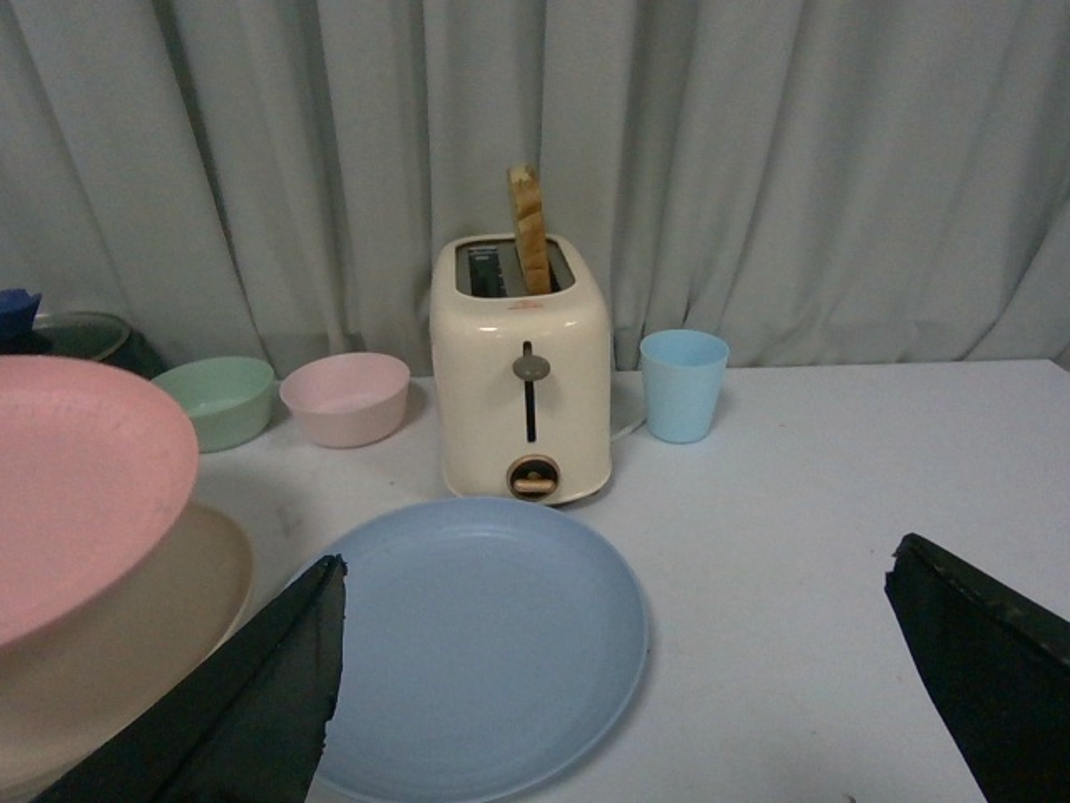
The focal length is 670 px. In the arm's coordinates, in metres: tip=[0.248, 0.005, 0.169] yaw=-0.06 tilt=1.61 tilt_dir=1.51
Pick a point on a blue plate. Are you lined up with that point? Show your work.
Blue plate: pixel (477, 643)
Spot straight below the gripper: below the image
Offset right in the image ~ -0.051 m
Offset up in the image ~ 0.213 m
Image right, in the arm's axes = (cos(yaw), sin(yaw)) = (cos(-0.06), sin(-0.06)) = (0.998, -0.060)
Image up, in the arm's axes = (-sin(yaw), cos(yaw)) = (0.060, 0.998)
Move = offset right * image right + offset up * image up = -0.051 * (0.998, -0.060) + 0.213 * (0.060, 0.998) = (-0.038, 0.216) m
Goal = tip + move = (0.248, 0.005) + (-0.038, 0.216) = (0.210, 0.221) m
Length of the move = sqrt((-0.038)**2 + 0.216**2) = 0.219 m
Lined up (within 0.02 m)? 0.219 >= 0.02, so no
